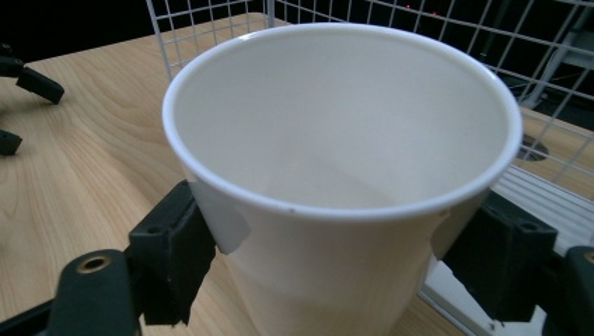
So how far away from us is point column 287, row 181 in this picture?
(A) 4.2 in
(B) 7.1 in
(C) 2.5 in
A
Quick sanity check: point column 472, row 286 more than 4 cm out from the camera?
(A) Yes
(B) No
A
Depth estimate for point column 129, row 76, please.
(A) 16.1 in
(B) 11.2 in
A
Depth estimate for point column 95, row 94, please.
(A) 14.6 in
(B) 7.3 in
A
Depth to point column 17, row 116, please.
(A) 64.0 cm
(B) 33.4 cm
B
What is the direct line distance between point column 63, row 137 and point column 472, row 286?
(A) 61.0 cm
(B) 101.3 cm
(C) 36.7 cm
C
